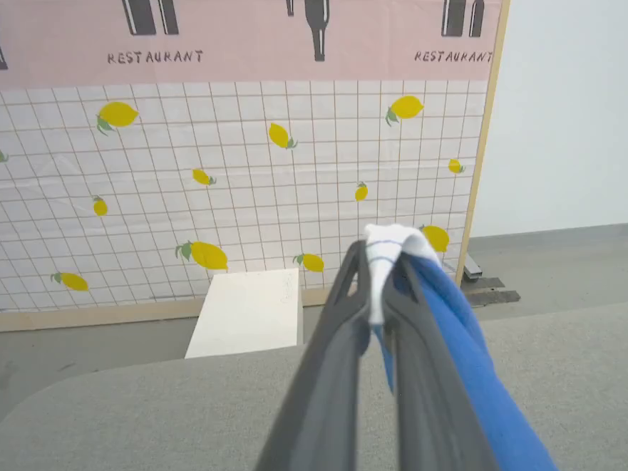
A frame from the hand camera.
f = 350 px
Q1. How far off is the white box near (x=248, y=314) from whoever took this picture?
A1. Depth: 0.820 meters.

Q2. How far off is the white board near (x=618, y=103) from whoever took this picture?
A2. Depth: 0.911 meters.

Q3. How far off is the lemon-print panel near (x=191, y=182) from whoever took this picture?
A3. Depth: 0.805 meters.

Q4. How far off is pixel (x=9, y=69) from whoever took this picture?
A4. Depth: 0.668 meters.

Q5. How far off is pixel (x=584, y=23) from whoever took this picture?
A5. Depth: 0.797 meters.

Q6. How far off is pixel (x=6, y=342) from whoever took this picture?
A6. Depth: 0.990 meters.

